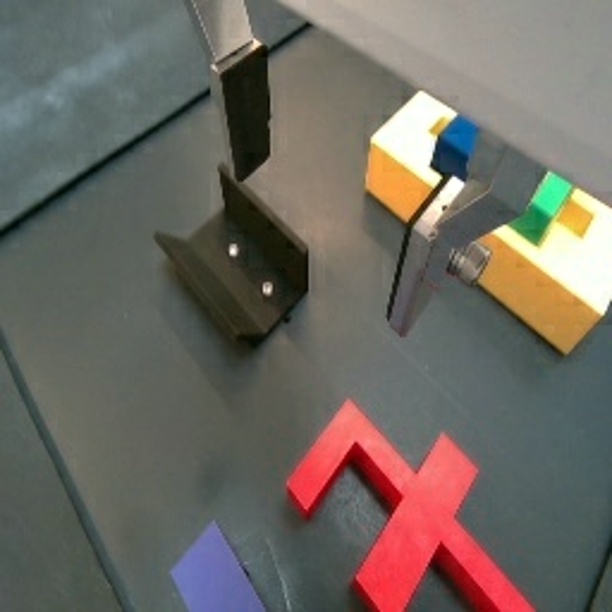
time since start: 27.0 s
How far is the surface at (216, 130) from where the picture was taken? [centimetres] Tell me briefly.
That's 47.4 centimetres.
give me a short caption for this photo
gripper above colorful assembly parts
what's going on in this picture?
a robot gripper hovers over a dark gray surface with a black bracket, a red angular piece, a purple piece and a yellow block holding blue and green parts.
Give me the range from the camera to the surface at (103, 381). [centimetres] Tell me briefly.
The depth is 32.7 centimetres.
Tell me the distance from the camera to the fixture at (242, 268). [centimetres] Tell me briefly.
Somewhere near 37.1 centimetres.
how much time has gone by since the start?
27.0 s
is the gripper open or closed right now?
open
What distance is the surface at (352, 374) from the camera at? [centimetres] Tell me briefly.
Depth: 32.9 centimetres.
